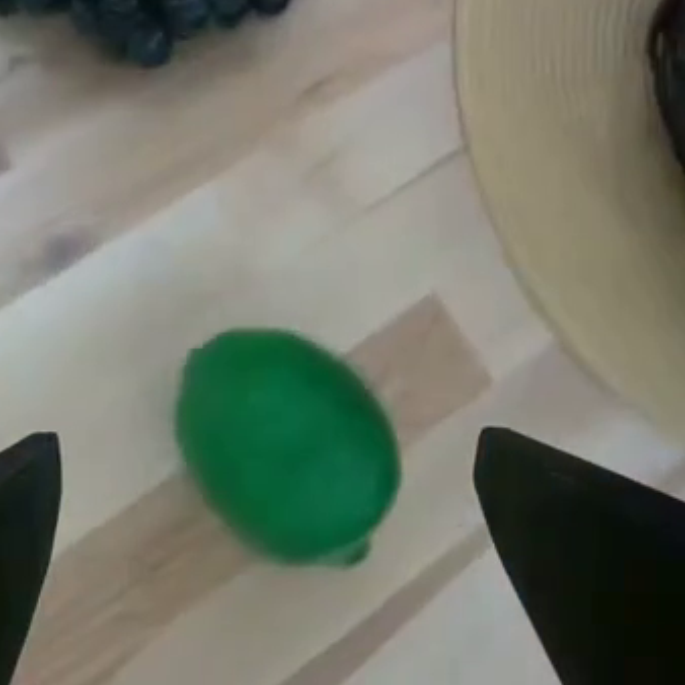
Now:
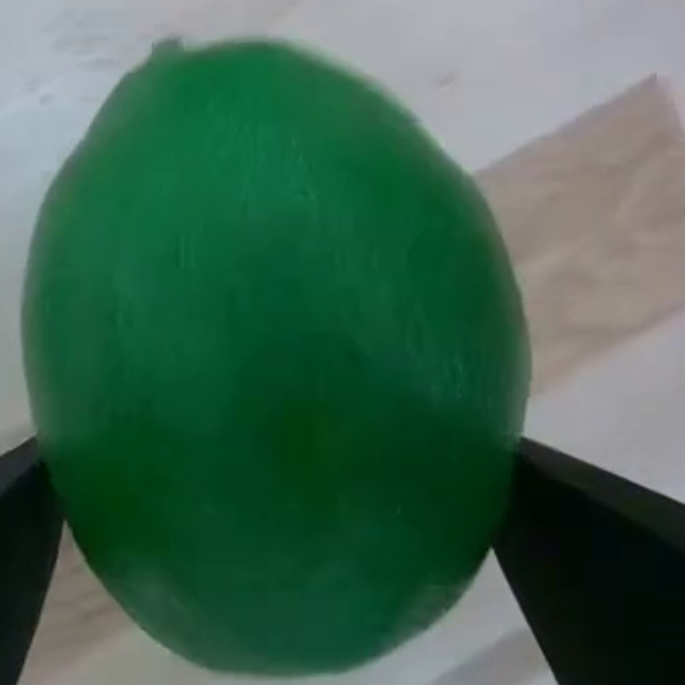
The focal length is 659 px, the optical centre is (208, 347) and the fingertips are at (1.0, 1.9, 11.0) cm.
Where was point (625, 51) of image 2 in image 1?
[412, 279]
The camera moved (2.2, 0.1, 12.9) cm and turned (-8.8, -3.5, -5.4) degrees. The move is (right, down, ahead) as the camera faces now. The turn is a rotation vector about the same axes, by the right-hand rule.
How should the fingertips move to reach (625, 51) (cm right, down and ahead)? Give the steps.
Same point in image 1: (412, 279)
Lens distortion: small
Without the rotation = (412, 279) rotated by (8.8, 3.5, 5.4) degrees = (474, 194)
Shift in x = 474 - 625 = -151 px
Pixels from centre = 474 - 208 = 266 px
Depth = (focal length * move right - pixels from centre * move ahead) / shift = (659 * 2.2 - 266 * 12.9) / (-151) = (1449.8 - 3431.4) / (-151) = -1981.6 / (-151) = 13.1 cm
Right of the camera ~ 8.4 cm
Down from the camera ~ -6.0 cm
Offset = (right, down, depth) - fingertips = (8.4, -6.0, 13.1) - (1.0, 1.9, 11.0) = (7.4, -7.9, 2.1) cm
Between the fingers? no
